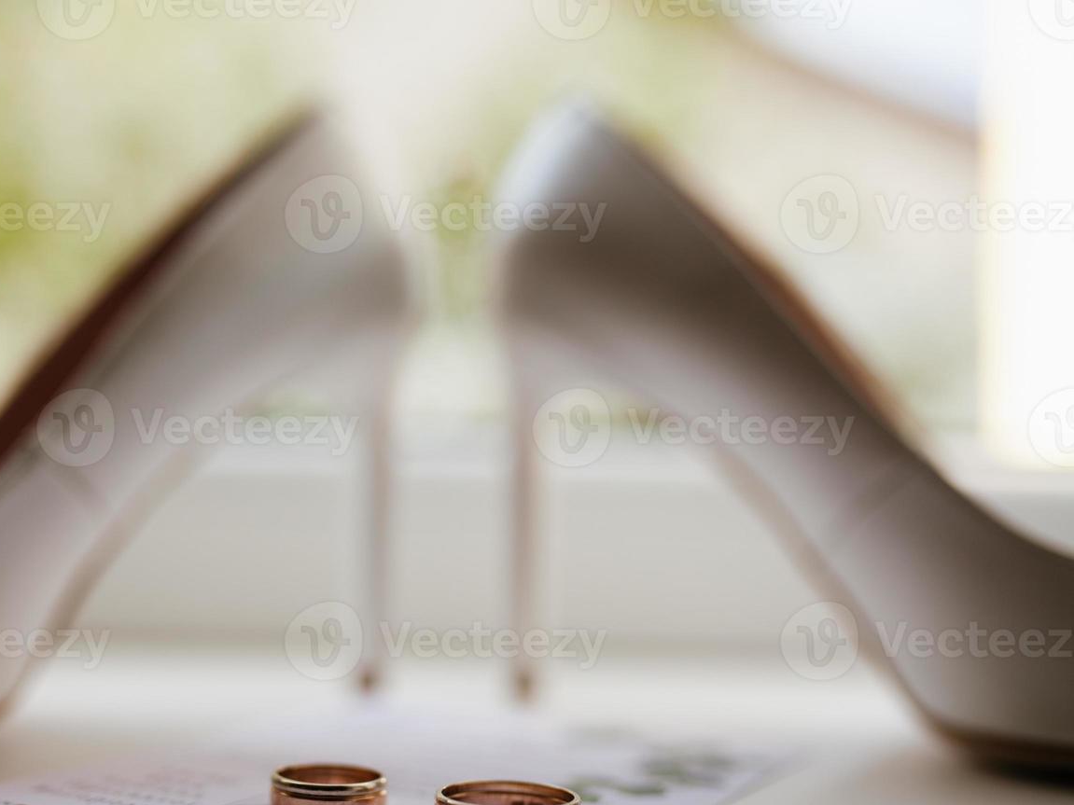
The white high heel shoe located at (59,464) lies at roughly 30.5 centimeters from the camera.
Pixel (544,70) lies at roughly 52.8 centimeters from the camera.
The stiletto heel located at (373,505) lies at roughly 38.8 centimeters from the camera.
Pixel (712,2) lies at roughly 52.5 centimeters from the camera.
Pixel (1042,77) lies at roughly 52.4 centimeters from the camera.
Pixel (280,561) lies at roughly 47.6 centimeters from the camera.
